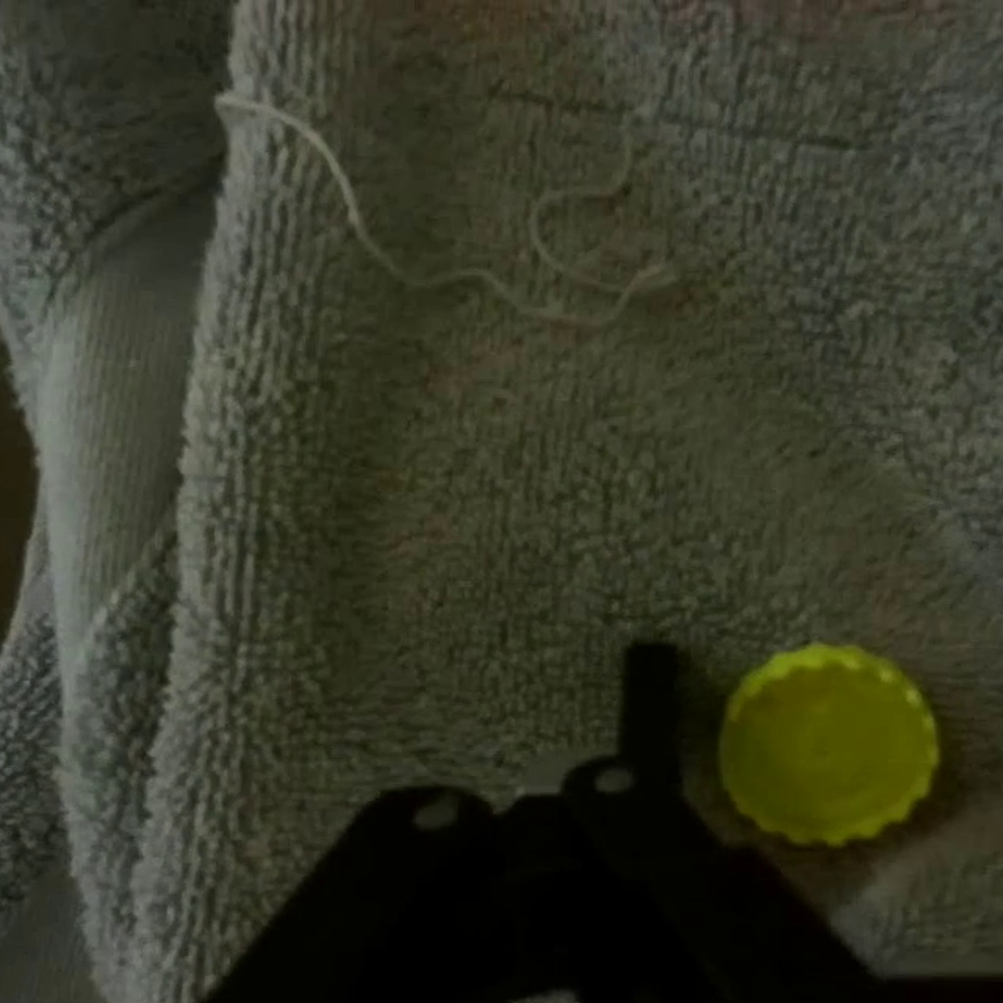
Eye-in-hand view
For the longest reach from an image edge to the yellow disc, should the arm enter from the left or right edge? left
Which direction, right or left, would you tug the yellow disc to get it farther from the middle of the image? right
